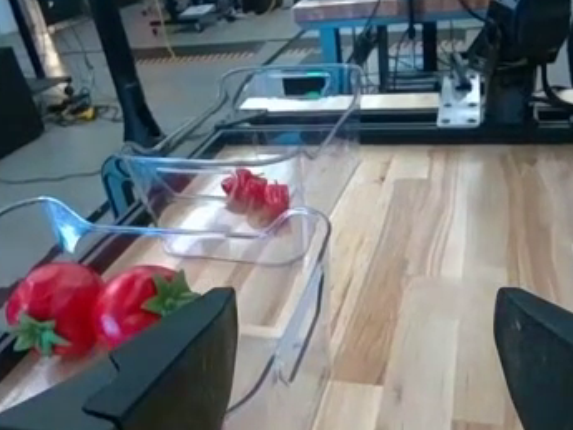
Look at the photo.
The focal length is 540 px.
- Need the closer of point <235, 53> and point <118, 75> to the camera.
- point <118, 75>
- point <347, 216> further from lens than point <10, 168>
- no
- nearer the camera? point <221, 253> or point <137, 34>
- point <221, 253>
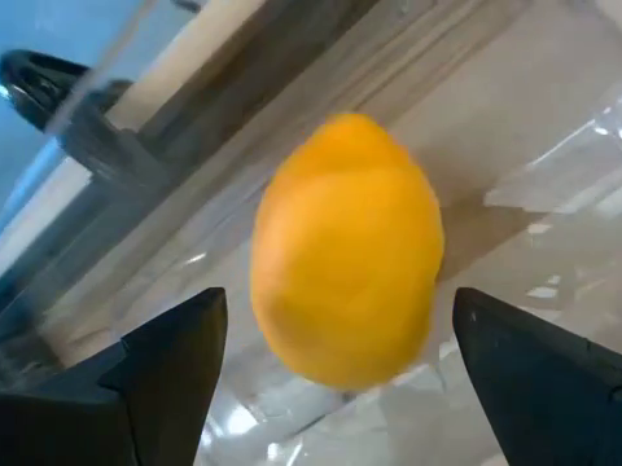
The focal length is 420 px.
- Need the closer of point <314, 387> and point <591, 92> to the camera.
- point <591, 92>
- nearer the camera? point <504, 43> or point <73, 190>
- point <504, 43>
